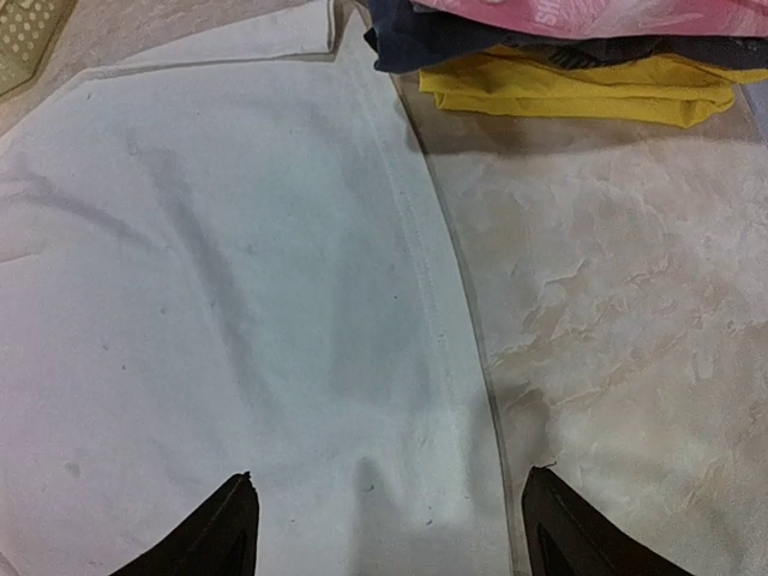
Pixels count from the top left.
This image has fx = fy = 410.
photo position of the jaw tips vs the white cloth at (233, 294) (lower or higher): Lower.
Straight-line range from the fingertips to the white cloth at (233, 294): 15.0 cm.
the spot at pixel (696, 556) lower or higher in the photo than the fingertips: Lower.
